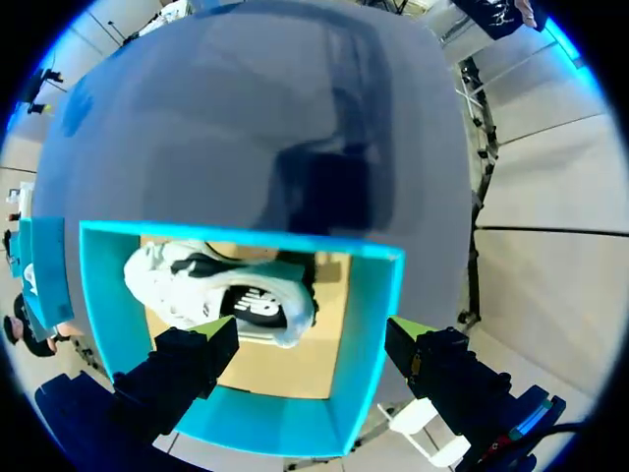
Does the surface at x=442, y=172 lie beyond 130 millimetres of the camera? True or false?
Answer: true
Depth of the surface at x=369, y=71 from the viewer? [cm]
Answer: 28.4 centimetres
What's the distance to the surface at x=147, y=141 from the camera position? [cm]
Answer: 26.4 centimetres
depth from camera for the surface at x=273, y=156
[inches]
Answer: 11.2 inches
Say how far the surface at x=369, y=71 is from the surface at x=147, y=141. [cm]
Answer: 43.7 centimetres
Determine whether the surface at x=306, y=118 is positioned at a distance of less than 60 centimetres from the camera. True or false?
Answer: true
